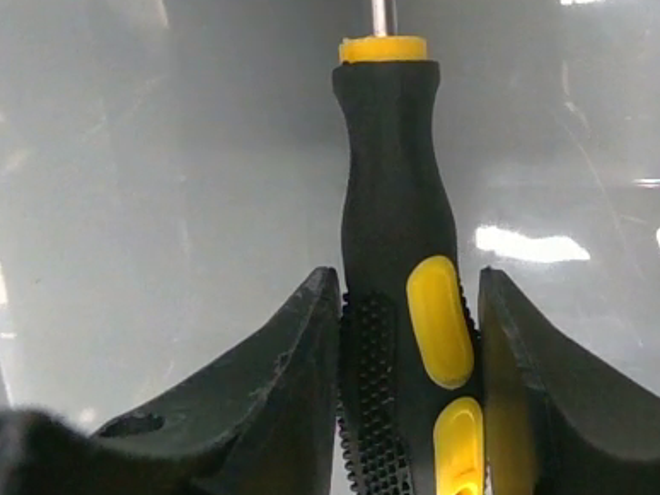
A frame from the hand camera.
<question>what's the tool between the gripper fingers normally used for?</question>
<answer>It looks like a screwdriver, which is used for turning screws.</answer>
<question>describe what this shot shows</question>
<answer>Two dark gripper fingers are on either side of a black-and-yellow tool handle with a metal shaft, over a glossy grey surface.</answer>
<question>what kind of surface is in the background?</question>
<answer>Shiny, scuffed grey surface</answer>
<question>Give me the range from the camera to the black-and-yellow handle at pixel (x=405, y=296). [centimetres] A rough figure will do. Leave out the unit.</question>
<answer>13</answer>
